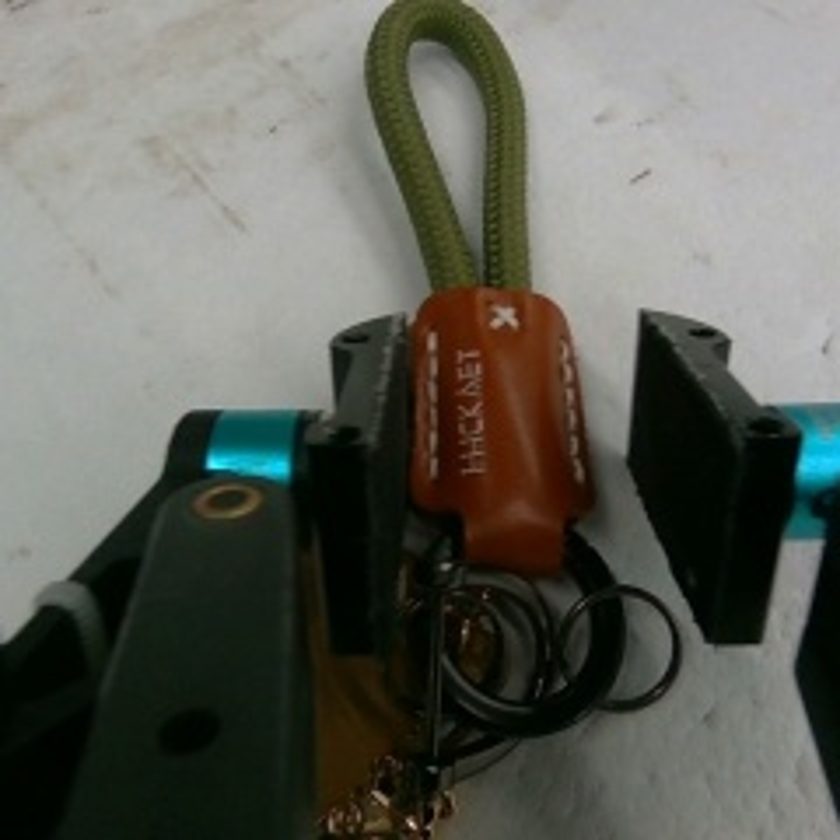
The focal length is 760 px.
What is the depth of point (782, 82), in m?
0.140
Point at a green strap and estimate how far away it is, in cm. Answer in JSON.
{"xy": [449, 260], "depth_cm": 11.6}
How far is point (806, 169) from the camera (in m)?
0.132
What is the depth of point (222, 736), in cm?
4.6
